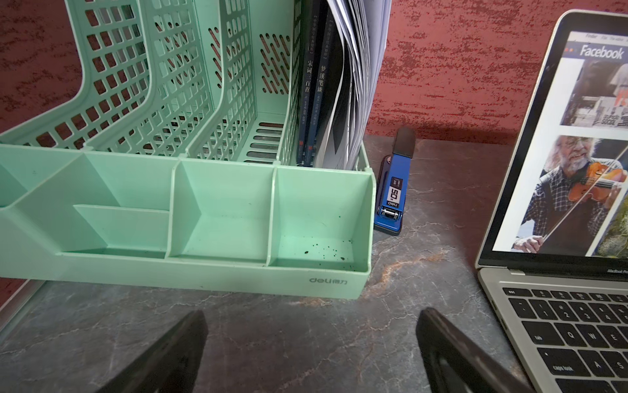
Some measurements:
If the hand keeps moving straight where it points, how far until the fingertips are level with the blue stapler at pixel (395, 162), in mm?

~201 mm.

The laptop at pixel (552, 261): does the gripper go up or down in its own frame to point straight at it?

Down.

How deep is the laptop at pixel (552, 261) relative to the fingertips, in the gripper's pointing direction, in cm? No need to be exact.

~11 cm.

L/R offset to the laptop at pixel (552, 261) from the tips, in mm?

Right by 245 mm.

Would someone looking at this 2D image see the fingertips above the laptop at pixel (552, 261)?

No.

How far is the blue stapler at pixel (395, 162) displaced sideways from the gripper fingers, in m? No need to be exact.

Right by 0.11 m.

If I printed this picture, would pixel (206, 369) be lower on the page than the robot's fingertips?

Yes.

